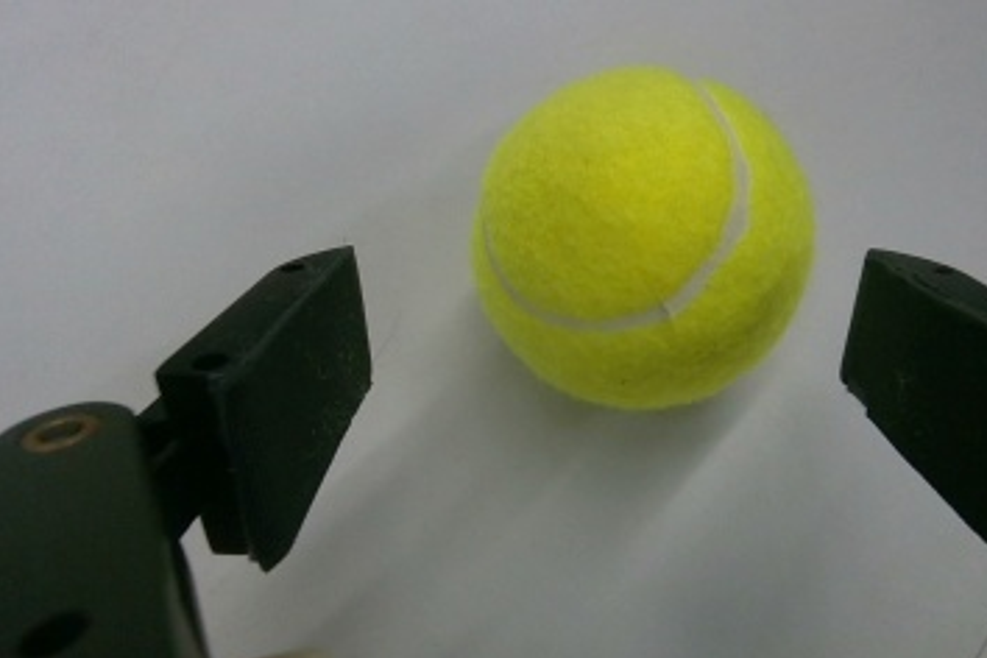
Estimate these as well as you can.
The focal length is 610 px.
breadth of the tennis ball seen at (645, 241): 5.8 cm
